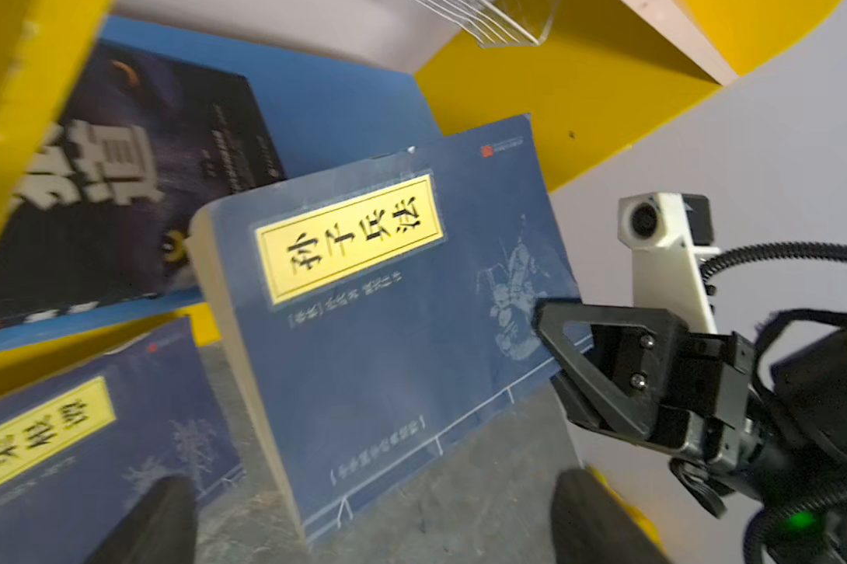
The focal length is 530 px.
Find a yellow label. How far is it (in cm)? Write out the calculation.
Pixel: (343, 238)
Edges: (340, 203), (361, 269)
Span in pixels = √((361 - 340)² + (269 - 203)²) = 69 px
True span ≈ 2.9 cm
Depth = focal length · true span / span in pixels = 530 · 2.9 / 69 = 22.3 cm
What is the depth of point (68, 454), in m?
0.336
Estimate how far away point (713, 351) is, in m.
0.275
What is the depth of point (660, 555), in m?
0.073
